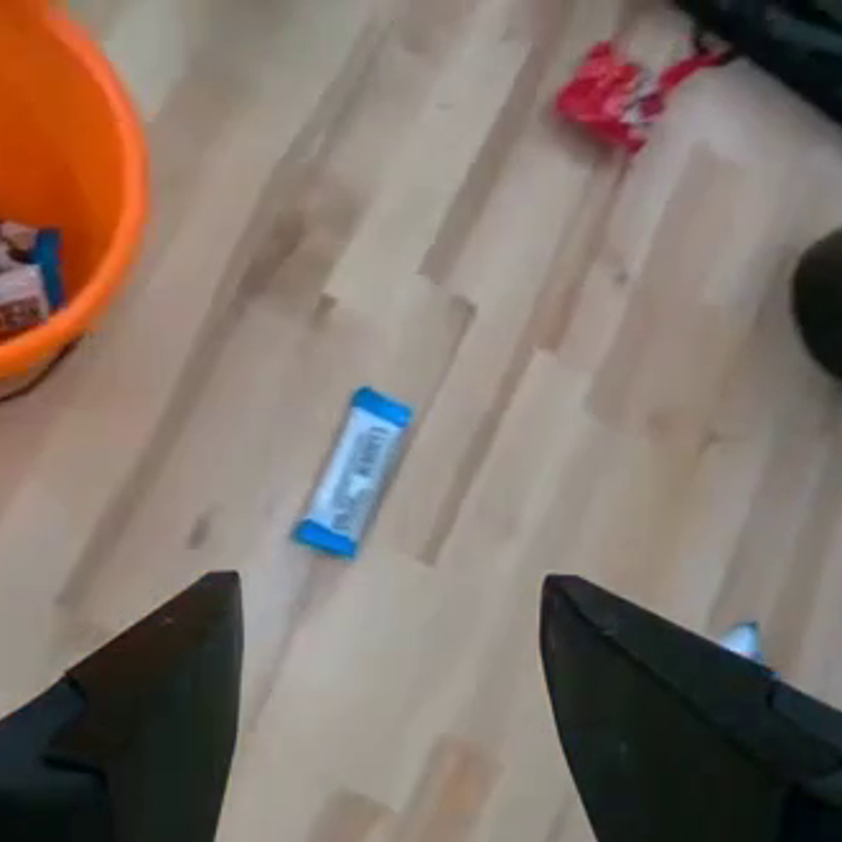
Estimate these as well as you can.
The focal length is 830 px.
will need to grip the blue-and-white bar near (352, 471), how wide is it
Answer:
About 3.7 cm.
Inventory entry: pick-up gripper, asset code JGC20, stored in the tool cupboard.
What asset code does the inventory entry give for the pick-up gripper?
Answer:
The asset code for the pick-up gripper is JGC20.
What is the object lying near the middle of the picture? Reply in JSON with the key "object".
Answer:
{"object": "wrapped snack bar"}
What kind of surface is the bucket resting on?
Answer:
The bucket is resting on a wooden floor.
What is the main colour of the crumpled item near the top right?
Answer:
Red
